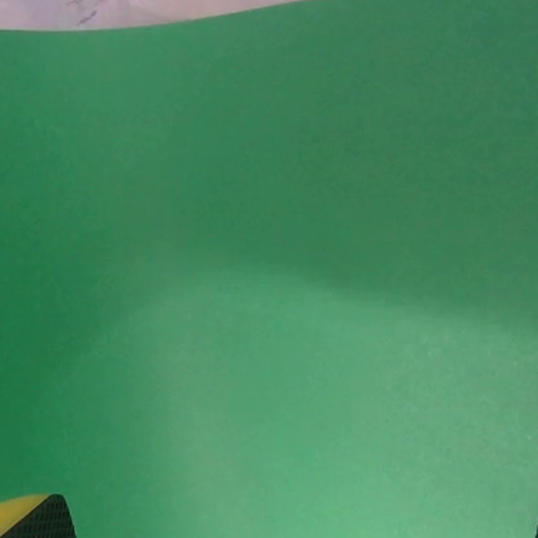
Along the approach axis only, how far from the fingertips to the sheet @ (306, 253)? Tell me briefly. 1.4 inches from the fingertips.
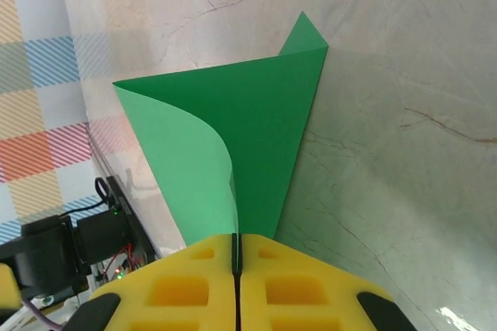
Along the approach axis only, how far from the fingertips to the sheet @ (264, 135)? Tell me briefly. 1.3 inches from the fingertips.
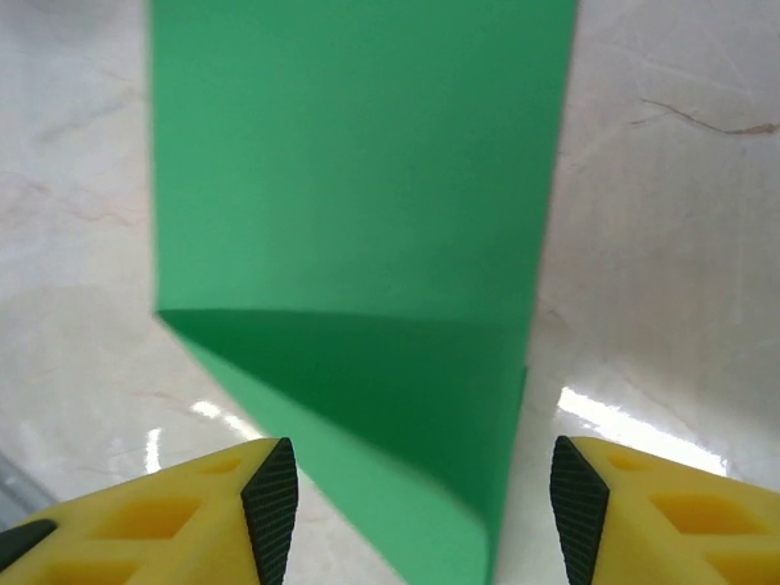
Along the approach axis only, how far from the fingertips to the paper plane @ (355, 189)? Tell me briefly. 2.8 inches from the fingertips.
